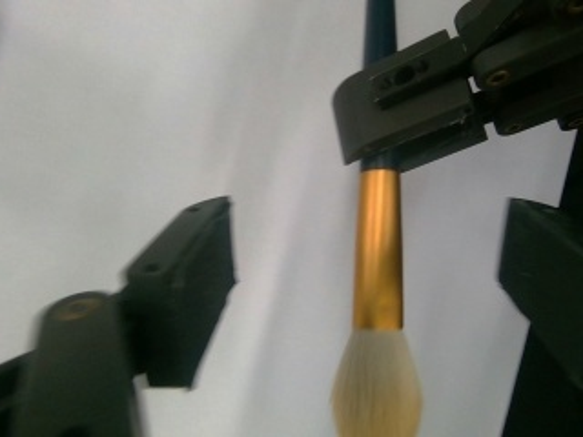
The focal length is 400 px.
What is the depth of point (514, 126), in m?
0.124
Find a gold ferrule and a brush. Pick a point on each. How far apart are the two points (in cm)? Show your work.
Gold ferrule: at (379, 241), depth ~ 11.7 cm
Brush: at (378, 392), depth ~ 10.8 cm
Gap across the image ~ 4.1 cm
Depth gap = 11.7 - 10.8 = 0.9 cm
Total distance = sqrt(gap across the image**2 + depth gap**2) = sqrt(4.1**2 + 0.9**2) = 4.2 cm
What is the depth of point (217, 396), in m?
0.196
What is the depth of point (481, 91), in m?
0.121
